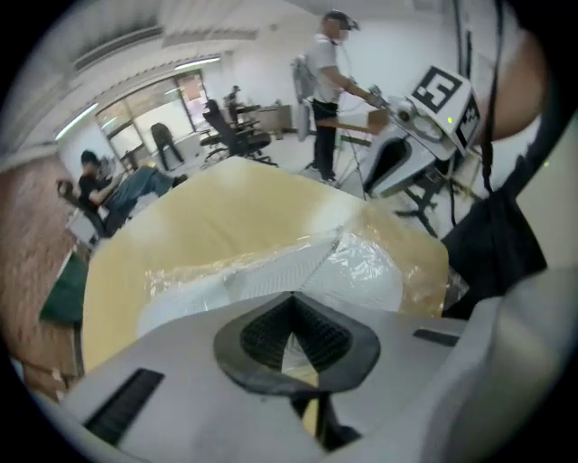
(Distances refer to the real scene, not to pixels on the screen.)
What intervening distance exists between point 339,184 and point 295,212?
5.043ft

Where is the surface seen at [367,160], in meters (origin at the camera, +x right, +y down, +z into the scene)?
(0.120, -0.103, 0.185)

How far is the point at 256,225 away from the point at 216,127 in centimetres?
174.2

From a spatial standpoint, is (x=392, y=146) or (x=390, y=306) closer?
(x=390, y=306)

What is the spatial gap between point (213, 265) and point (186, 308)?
67 millimetres

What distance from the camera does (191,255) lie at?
0.175 metres

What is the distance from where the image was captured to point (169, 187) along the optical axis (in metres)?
1.361

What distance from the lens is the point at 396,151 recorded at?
6.18 inches

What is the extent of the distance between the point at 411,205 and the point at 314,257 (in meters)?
1.684

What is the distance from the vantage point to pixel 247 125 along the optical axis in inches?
67.33

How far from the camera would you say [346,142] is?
2.482 meters

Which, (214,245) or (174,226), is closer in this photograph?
(214,245)

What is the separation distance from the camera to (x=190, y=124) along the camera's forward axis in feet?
10.279

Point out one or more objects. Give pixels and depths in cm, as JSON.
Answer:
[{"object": "plastic bag", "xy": [384, 262], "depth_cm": 14.4}, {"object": "white slipper", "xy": [257, 276], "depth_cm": 14.9}]

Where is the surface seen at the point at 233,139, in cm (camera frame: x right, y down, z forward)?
(-65.5, -100.8, 136.2)

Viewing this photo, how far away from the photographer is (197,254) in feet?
0.573

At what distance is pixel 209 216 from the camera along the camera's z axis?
22.7 cm

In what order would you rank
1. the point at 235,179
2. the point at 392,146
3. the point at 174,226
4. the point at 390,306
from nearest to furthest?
the point at 390,306
the point at 392,146
the point at 174,226
the point at 235,179
